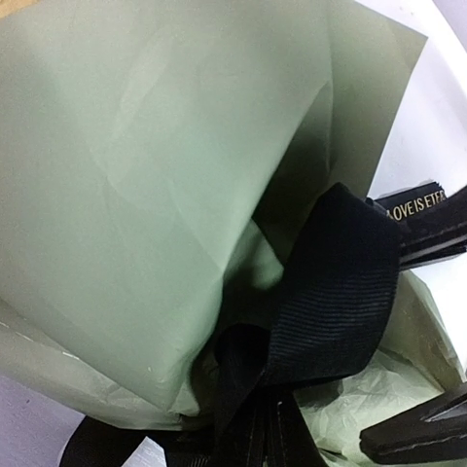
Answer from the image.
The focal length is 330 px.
Q1. Sideways, where's the ribbon located at 341,282 compared to the fingertips (cm)? Answer in a sentence.
A1. I'd say 1.6 centimeters right.

Q2. what's the in-plane offset to the olive paper located at 142,175 from the tool tip's line
In cm, please. Answer in a sentence.
A2. Shift it 2.0 centimeters left and 7.4 centimeters up.

Q3. The ribbon located at 341,282: how far above or below the gripper axis, as the wrist camera sees it (cm)? Tell me briefly.
A3. 4.5 centimeters up.

